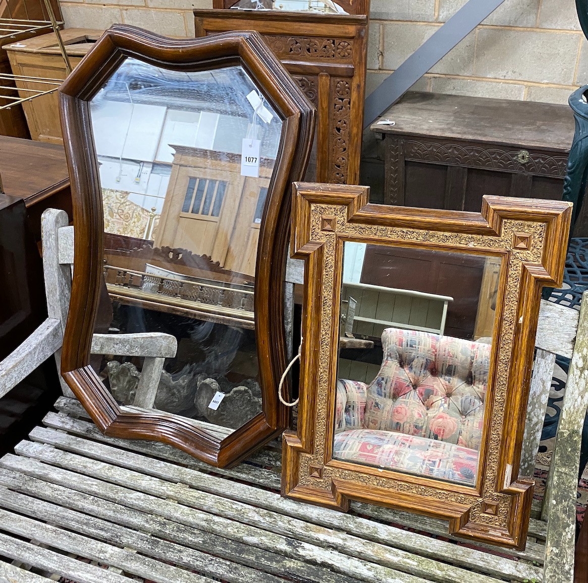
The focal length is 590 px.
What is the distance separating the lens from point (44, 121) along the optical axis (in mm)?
3234

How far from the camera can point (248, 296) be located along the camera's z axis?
48.0 inches

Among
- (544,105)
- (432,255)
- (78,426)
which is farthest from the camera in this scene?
(544,105)

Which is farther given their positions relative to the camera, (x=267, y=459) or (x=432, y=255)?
(x=267, y=459)

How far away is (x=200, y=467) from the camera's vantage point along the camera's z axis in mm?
1259

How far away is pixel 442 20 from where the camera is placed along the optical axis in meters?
2.72

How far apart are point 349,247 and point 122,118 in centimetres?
59

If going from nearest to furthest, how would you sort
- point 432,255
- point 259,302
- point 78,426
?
point 432,255
point 259,302
point 78,426

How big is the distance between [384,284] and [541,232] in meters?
0.26

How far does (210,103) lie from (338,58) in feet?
4.92

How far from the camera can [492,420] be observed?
3.29 feet

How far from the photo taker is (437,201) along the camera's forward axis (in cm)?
255

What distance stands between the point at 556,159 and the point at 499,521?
1.60 metres

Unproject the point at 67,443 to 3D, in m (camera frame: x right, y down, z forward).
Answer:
(-0.50, 0.34, 1.32)

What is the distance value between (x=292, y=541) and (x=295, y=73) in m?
2.06

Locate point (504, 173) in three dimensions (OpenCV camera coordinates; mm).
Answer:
(840, -470, 2365)

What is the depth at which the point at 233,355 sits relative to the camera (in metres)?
1.26

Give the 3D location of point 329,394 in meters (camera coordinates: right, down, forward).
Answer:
(0.06, 0.19, 1.08)

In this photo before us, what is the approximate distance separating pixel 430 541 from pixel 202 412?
53 centimetres

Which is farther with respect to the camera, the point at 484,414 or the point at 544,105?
the point at 544,105

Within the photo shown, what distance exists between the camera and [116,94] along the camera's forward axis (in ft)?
4.02

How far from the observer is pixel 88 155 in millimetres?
1252

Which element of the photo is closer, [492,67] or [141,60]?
[141,60]
